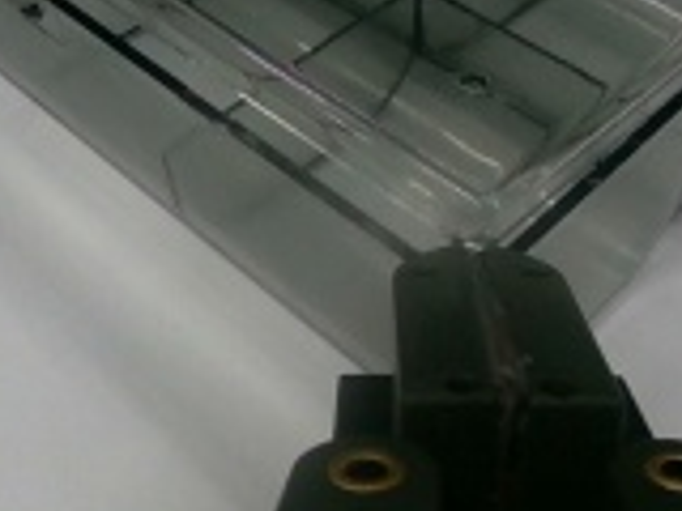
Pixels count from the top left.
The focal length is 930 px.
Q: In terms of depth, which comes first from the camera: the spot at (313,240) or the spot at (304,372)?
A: the spot at (313,240)
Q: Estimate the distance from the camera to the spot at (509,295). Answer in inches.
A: 3.5 inches
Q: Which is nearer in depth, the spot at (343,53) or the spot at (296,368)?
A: the spot at (296,368)
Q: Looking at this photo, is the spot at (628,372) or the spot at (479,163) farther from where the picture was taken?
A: the spot at (479,163)
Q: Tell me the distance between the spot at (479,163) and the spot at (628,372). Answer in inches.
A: 2.0 inches
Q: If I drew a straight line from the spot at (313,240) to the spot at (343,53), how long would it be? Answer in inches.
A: 3.5 inches
